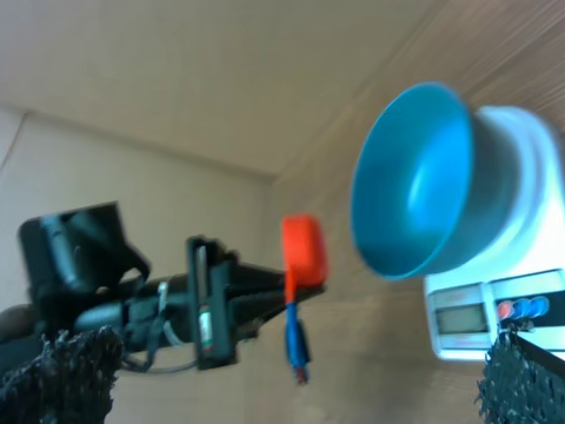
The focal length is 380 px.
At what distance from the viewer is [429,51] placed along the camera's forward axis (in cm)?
49.0

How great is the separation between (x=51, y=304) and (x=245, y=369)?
781 mm

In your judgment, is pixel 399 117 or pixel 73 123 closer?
pixel 399 117

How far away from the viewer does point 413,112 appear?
1.150ft

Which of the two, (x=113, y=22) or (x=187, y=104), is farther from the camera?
(x=187, y=104)

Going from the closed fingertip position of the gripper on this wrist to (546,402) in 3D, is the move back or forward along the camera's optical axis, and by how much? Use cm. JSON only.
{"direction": "back", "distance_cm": 2.4}

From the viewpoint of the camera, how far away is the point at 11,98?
0.852m

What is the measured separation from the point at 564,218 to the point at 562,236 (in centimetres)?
1.3

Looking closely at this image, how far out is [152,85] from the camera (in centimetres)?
75.0

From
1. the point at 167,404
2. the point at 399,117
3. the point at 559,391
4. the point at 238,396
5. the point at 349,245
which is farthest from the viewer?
the point at 238,396

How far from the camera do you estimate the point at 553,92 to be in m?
0.306

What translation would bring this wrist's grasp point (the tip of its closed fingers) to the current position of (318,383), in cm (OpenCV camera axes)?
(5.3, 24.0, 51.6)

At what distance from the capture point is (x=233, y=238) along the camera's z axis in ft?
3.393

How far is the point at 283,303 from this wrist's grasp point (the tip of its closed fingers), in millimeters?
201

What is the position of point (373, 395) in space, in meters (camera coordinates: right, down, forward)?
(0.113, 0.226, 0.466)

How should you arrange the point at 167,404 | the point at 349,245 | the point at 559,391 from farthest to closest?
the point at 167,404 > the point at 349,245 > the point at 559,391

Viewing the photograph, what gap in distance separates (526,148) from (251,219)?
83.0cm

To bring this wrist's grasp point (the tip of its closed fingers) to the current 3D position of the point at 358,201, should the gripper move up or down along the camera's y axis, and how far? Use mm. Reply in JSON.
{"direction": "up", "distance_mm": 45}

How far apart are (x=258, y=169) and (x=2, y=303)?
61.8 centimetres

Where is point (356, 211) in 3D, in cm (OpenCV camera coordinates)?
(7.7, -0.1, 39.4)

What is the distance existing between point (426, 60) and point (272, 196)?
0.640m

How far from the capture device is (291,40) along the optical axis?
598 millimetres

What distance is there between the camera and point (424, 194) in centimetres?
38.1

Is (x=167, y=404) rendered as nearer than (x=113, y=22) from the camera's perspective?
No

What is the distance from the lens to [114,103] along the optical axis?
2.693ft

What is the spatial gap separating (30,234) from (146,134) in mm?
674

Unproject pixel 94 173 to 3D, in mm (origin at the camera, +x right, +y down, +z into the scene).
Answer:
(-430, -88, 903)
